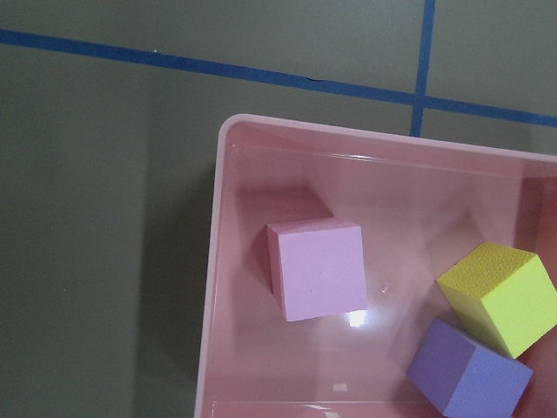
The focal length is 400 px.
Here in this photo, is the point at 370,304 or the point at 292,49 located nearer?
the point at 292,49

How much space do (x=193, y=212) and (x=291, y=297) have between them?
4.30 inches

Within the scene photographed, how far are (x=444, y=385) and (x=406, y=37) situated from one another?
29.6cm

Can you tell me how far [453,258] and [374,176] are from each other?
10.9 cm

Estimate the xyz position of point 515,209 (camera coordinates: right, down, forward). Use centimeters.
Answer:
(22.2, -0.1, 37.8)

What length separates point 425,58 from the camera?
0.353 metres

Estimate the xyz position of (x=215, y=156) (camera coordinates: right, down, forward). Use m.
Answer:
(-0.052, -0.045, 0.331)

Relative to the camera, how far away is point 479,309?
1.064 feet

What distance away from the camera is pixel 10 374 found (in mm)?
322

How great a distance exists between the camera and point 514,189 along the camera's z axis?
0.375 metres

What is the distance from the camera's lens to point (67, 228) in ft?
1.045

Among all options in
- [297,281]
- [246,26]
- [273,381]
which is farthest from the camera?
[273,381]

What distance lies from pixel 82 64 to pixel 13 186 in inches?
4.22

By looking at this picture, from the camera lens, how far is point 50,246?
1.043 ft

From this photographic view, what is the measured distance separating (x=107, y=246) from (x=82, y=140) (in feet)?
0.281

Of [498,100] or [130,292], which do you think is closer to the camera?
[130,292]

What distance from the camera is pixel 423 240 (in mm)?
366

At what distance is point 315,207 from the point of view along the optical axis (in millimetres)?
345

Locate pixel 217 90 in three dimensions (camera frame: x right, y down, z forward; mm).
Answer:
(-50, -97, 326)

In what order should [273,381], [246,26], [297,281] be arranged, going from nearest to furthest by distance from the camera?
[297,281], [246,26], [273,381]

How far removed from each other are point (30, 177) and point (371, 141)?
25.6 centimetres

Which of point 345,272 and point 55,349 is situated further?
point 55,349

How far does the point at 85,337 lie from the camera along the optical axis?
1.079 ft
